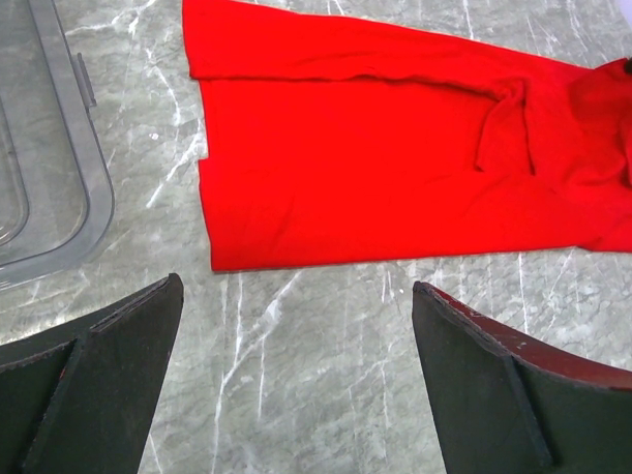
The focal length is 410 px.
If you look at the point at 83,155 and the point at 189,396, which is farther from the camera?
the point at 83,155

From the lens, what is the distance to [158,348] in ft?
0.415

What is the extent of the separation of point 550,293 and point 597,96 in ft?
1.030

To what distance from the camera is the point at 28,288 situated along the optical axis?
0.276 metres

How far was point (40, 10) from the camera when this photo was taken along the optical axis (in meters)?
0.350

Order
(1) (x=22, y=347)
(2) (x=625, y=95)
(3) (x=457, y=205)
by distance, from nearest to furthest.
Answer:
1. (1) (x=22, y=347)
2. (3) (x=457, y=205)
3. (2) (x=625, y=95)

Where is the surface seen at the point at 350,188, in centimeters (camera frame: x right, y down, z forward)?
(3.2, -4.5, 38.1)

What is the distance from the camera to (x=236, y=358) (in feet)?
0.999

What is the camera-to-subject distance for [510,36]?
562 mm

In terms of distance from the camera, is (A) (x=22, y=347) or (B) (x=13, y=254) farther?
(B) (x=13, y=254)

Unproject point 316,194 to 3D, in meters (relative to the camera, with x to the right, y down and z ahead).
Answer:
(0.000, -0.039, 0.368)

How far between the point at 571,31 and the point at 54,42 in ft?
2.266

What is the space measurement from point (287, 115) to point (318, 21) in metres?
0.131

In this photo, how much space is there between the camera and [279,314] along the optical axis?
0.327 meters

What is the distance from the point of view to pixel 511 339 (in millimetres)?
91

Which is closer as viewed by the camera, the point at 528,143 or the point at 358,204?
the point at 358,204

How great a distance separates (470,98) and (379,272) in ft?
0.849

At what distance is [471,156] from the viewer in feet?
1.480

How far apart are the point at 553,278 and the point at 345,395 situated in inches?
10.64

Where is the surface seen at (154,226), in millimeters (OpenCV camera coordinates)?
(-128, -9, 319)

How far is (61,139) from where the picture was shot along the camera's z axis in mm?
319

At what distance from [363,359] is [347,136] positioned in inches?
8.40

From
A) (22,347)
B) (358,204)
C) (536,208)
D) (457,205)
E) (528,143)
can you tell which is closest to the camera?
(22,347)
